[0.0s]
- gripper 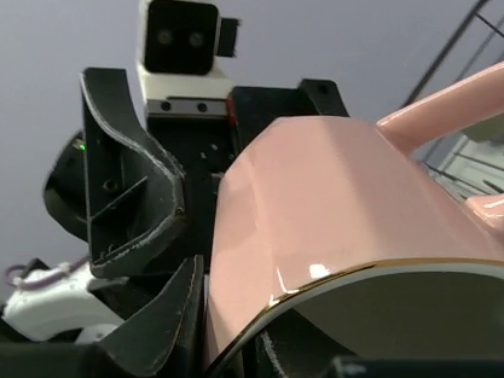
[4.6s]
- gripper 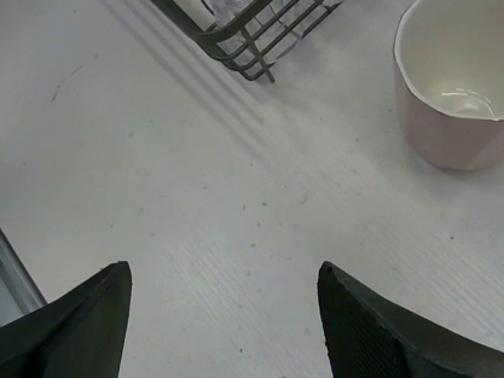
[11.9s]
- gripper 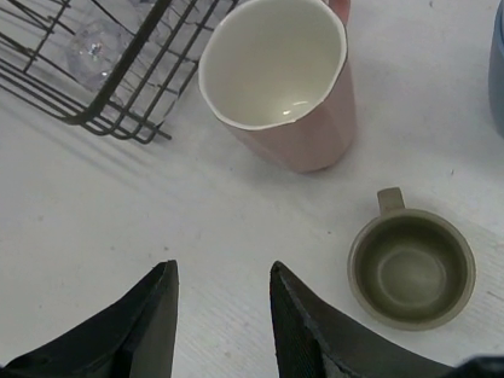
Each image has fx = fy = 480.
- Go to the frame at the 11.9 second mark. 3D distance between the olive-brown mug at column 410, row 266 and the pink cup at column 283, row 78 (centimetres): 14.5
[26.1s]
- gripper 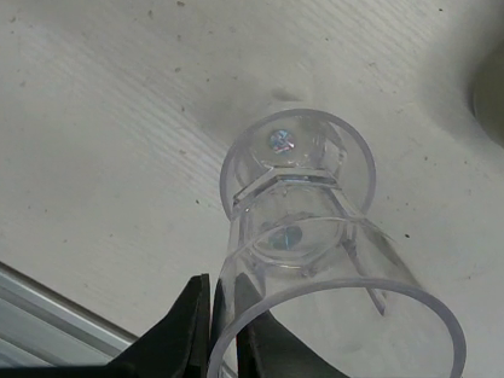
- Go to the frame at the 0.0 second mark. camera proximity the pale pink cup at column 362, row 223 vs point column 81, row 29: pale pink cup at column 362, row 223
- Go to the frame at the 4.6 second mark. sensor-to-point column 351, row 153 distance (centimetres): 34.0
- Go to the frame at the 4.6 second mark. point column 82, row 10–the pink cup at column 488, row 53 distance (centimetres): 35.4
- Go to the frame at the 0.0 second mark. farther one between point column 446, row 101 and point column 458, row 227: point column 446, row 101
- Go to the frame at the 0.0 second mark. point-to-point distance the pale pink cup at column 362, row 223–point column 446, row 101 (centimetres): 6.2
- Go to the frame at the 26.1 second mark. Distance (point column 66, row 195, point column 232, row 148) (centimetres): 9.9
